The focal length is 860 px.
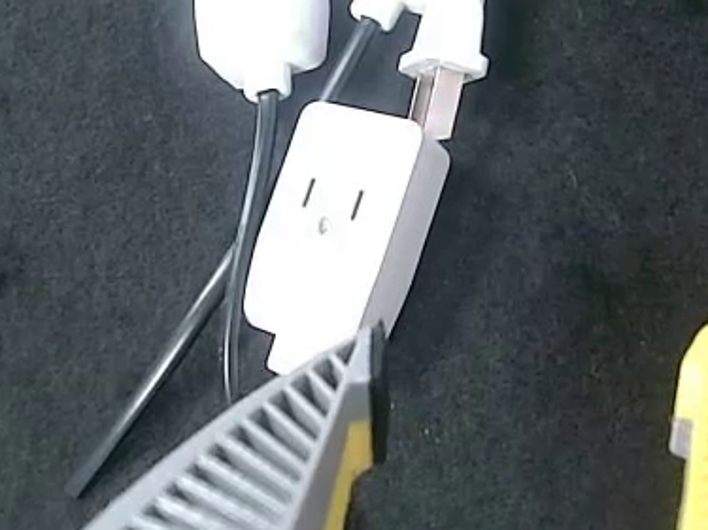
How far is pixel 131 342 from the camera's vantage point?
8.44 inches

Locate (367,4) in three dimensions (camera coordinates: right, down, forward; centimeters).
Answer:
(0.3, -6.2, 20.0)

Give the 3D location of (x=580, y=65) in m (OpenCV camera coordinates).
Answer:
(0.050, -0.044, 0.185)

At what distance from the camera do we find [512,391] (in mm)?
170

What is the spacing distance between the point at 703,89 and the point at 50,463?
0.171 m

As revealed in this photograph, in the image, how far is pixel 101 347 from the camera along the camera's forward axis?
8.59 inches

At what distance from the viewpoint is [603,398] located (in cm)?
16.2

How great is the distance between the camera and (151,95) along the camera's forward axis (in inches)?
9.35

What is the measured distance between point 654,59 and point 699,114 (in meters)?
0.017

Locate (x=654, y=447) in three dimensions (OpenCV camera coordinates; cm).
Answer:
(5.5, 3.3, 15.6)

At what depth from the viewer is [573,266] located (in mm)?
172

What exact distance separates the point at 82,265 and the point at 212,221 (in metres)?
0.039

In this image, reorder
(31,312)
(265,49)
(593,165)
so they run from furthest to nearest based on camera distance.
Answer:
(31,312), (265,49), (593,165)

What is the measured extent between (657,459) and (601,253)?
0.041m

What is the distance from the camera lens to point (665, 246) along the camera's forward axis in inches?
6.52

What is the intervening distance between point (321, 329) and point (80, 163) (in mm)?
105

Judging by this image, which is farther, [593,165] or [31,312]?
[31,312]

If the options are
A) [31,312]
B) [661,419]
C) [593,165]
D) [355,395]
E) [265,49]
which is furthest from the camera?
[31,312]

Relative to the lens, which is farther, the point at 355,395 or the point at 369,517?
the point at 369,517

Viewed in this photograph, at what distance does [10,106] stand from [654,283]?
0.633 ft

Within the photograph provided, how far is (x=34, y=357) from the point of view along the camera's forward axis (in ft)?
0.742

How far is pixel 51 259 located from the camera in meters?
0.234

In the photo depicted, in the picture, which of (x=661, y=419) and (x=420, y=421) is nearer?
(x=661, y=419)
